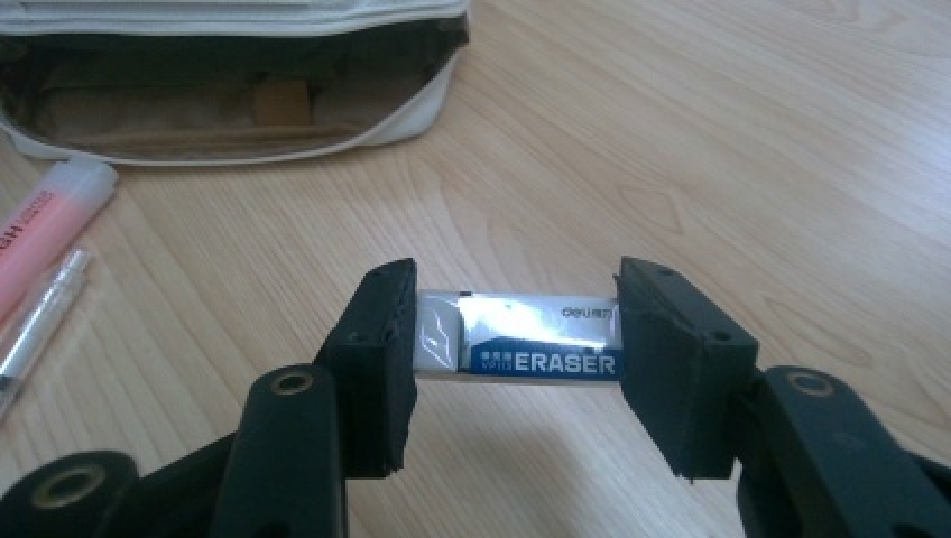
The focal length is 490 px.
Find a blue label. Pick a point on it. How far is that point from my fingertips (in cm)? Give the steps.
Where the fingertips would meet: pixel (513, 296), depth ≈ 11.2 cm
Blue label: pixel (510, 357), depth ≈ 8.4 cm
Ahead = object depth - fingertip depth = 8.4 - 11.2 = -2.8 cm
Right of the fingertips ≈ -0.3 cm
Down from the fingertips ≈ 0.9 cm
Straight-line distance = √(ahead² + right² + down²) = √((-2.8)² + (-0.3)² + 0.9²) = 3.0 cm
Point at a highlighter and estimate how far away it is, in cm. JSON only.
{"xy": [70, 193], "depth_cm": 19.9}
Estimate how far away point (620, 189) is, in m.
0.201
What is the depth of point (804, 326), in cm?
16.7
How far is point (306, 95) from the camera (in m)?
0.214
